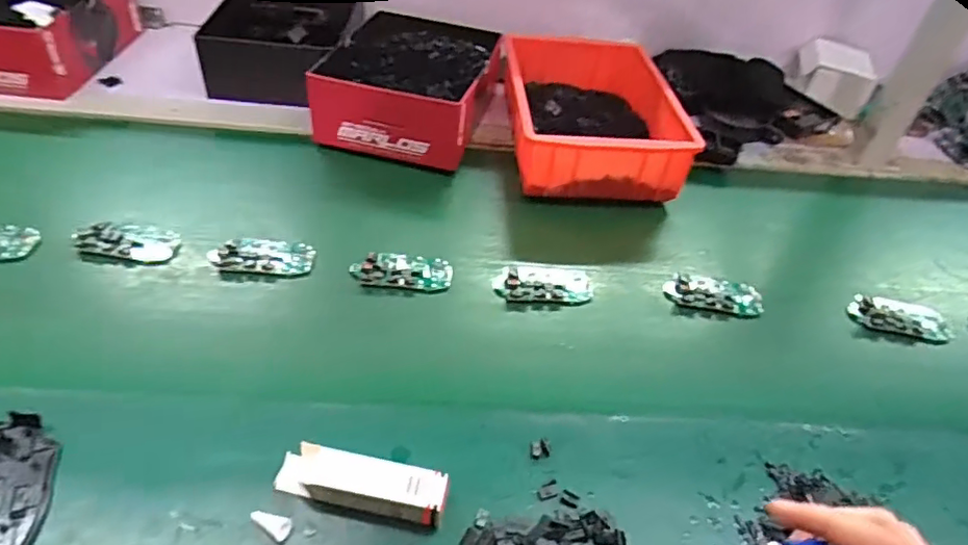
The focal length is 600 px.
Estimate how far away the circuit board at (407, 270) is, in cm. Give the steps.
Edge pixels: (349, 267), (452, 278)
Real size ~ 10.5 cm
Size in pixels = sqrt((452 - 349)**2 + (278 - 267)**2) = 104 px
Distance from the camera = focal length * real size / size in pixels = 600 * 10.5 / 104 = 60.6 cm
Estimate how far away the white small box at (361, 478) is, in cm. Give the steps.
Edge pixels: (282, 464), (446, 502)
Real size ~ 12.0 cm
Size in pixels = sqrt((446 - 282)**2 + (502 - 464)**2) = 168 px
Distance from the camera = focal length * real size / size in pixels = 600 * 12.0 / 168 = 42.9 cm
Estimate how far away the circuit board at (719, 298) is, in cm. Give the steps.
Edge pixels: (661, 286), (762, 304)
Real size ~ 10.7 cm
Size in pixels = sqrt((762 - 661)**2 + (304 - 286)**2) = 103 px
Distance from the camera = focal length * real size / size in pixels = 600 * 10.7 / 103 = 62.3 cm
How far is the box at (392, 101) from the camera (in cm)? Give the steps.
Edge pixels: (305, 73), (474, 110)
Real size ~ 22.8 cm
Size in pixels = sqrt((474 - 305)**2 + (110 - 73)**2) = 173 px
Distance from the camera = focal length * real size / size in pixels = 600 * 22.8 / 173 = 79.1 cm
